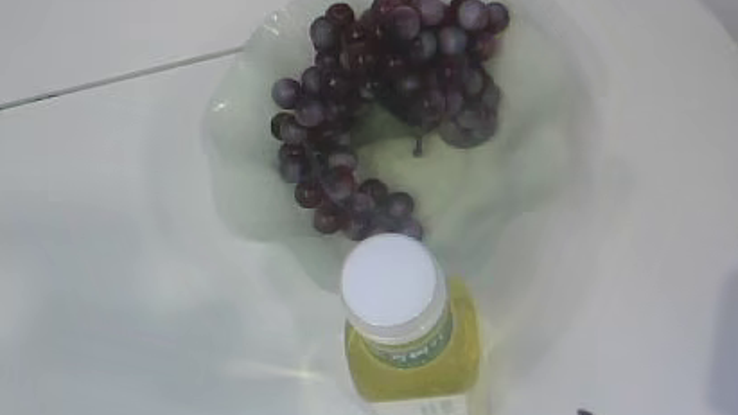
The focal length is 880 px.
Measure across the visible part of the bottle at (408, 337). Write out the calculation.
Physical size ~ 6.1 cm
Edge pixels: (345, 344), (479, 331)
Apparent size = sqrt((479 - 345)**2 + (344 - 331)**2) = 135 px
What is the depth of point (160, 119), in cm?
62.0
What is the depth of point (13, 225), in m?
0.61
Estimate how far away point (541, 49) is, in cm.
54.5
